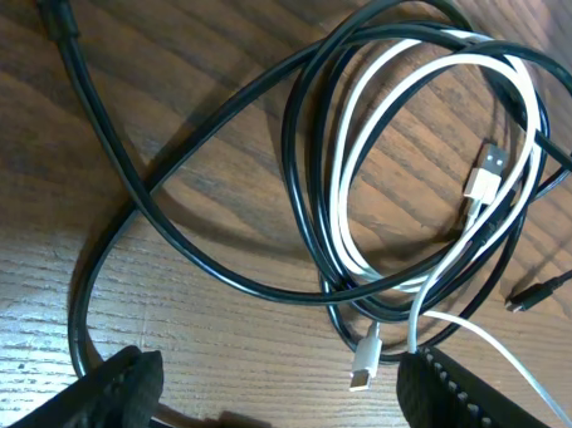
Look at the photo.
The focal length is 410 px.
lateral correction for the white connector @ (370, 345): right
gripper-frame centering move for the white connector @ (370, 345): right: 3.7 cm, down: 4.7 cm
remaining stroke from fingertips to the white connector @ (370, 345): 6.1 cm
